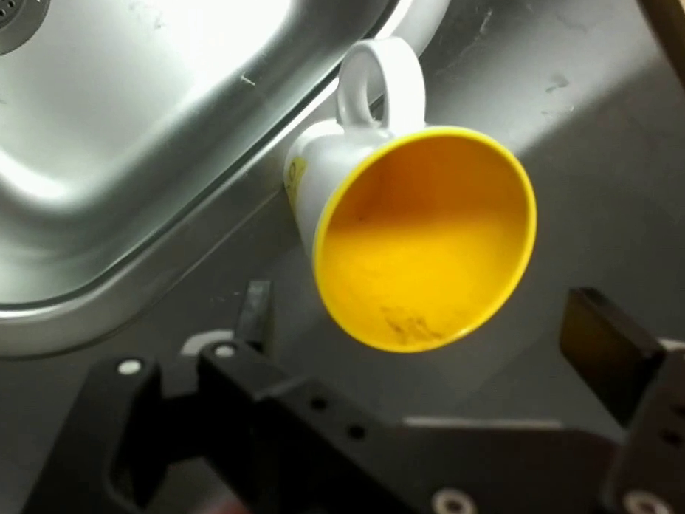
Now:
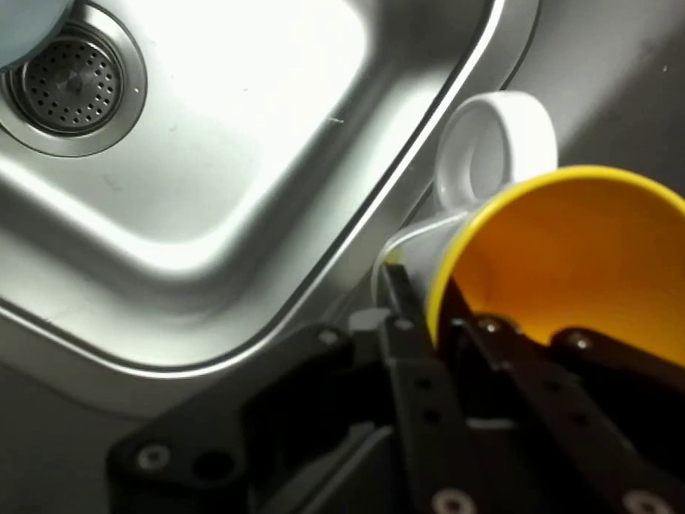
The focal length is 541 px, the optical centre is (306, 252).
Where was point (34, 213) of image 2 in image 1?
out of view
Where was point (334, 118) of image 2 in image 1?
[246, 78]
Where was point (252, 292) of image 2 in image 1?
[117, 239]
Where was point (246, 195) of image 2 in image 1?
[140, 137]
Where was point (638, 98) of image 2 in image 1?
[547, 129]
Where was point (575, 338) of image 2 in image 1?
on the gripper
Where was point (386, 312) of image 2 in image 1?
on the gripper
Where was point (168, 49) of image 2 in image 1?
out of view
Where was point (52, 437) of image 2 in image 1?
out of view
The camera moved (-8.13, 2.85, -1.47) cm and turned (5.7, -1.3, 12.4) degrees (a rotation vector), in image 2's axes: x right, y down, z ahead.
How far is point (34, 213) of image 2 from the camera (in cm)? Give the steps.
Match in image 1: out of view, so can't triangulate
Estimated depth ≈ 40.4 cm
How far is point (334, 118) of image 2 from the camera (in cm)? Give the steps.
Match in image 1: (246, 78)
Lens distortion: small
With the camera's turn undone = (246, 78) rotated by (-5.7, 1.3, -12.4) degrees = (230, 151)
Disparity in x = 230 - 334 = -104 px
Pixels from centre = 230 - 306 = -76 px
Depth = (focal length · move right - pixels from centre · move ahead) / disparity = (541 · (-8.13) - (-76) · (-1.47)) / (-104) = (-4398.33 - 111.72) / (-104) = -4510.05 / (-104) = 43.4 cm
